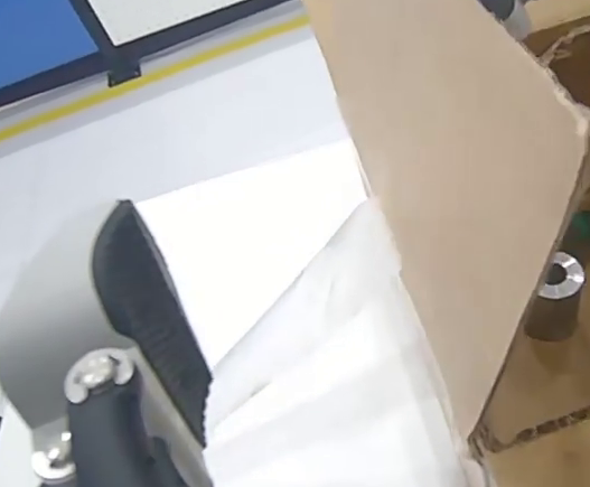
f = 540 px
**Question:** Tell me how far into the scene the short metal cylinder at (558, 299) sits, measured from the camera. In mm, please. No need to be exact. Number only.
**Answer:** 303

**Question:** Range to the crumpled white sheet at (328, 389) in mm? No need to be exact. Number only.
**Answer:** 381

**Question:** How much distance separates the camera from the spot at (112, 330) in mm? No need to be exact. Number only.
**Answer:** 88

